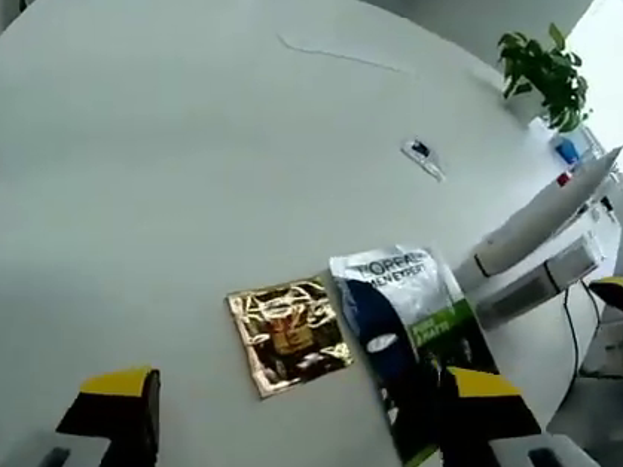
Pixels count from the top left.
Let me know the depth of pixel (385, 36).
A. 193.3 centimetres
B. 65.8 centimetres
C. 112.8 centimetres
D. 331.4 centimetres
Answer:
B
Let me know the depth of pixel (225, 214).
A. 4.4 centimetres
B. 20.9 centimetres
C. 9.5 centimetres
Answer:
B
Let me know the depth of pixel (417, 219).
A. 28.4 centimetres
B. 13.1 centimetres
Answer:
A
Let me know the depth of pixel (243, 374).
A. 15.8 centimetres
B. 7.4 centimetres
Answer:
A
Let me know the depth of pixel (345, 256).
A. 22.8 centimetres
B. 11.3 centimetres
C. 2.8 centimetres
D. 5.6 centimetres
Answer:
A
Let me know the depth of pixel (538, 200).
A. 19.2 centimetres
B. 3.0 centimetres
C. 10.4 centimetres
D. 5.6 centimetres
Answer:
A
